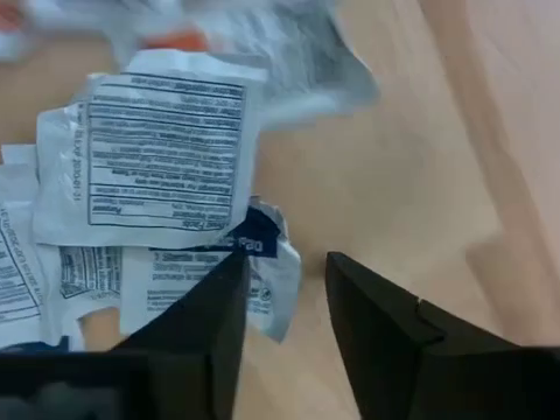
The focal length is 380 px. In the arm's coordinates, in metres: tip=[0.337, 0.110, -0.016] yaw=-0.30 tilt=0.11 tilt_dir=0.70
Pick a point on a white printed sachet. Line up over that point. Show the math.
White printed sachet: at (128, 184)
Where the gripper would land: (293, 275)
Offset right in the picture ~ -0.045 m
Offset up in the picture ~ 0.026 m
Picture right, in the arm's axes = (cos(yaw), sin(yaw)) = (cos(-0.30), sin(-0.30)) = (0.955, -0.296)
Picture up, in the arm's axes = (-sin(yaw), cos(yaw)) = (0.296, 0.955)
Move = offset right * picture right + offset up * picture up = -0.045 * (0.955, -0.296) + 0.026 * (0.296, 0.955) = (-0.035, 0.038) m
New position = tip + move = (0.337, 0.110) + (-0.035, 0.038) = (0.302, 0.148) m
Length of the move = sqrt((-0.035)**2 + 0.038**2) = 0.052 m
Lined up to begin with (within 0.02 m)? 0.052 >= 0.02, so no
